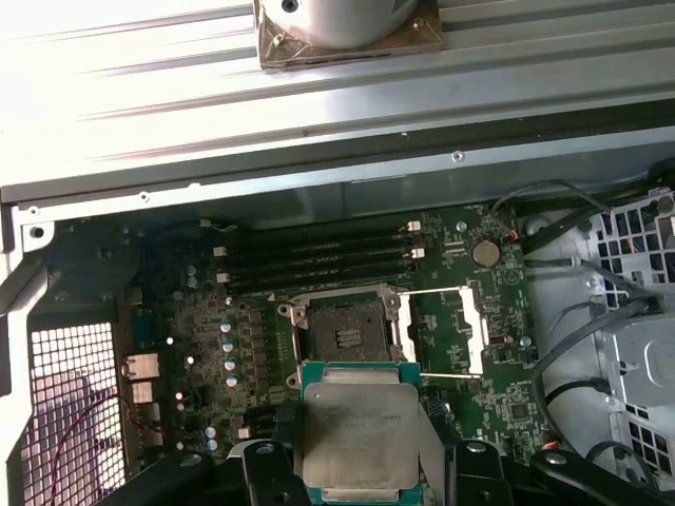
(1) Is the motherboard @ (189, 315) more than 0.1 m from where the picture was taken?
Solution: yes
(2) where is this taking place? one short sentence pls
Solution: Inside an open computer case.
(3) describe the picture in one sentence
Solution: A black gripper holds a processor with a silver metal top next to the open socket on a green motherboard, with cables running down the right side.
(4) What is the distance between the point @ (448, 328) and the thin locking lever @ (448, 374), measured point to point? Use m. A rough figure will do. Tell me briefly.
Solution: Just about 0.04 m.
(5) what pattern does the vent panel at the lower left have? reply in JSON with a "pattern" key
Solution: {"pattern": "grid"}
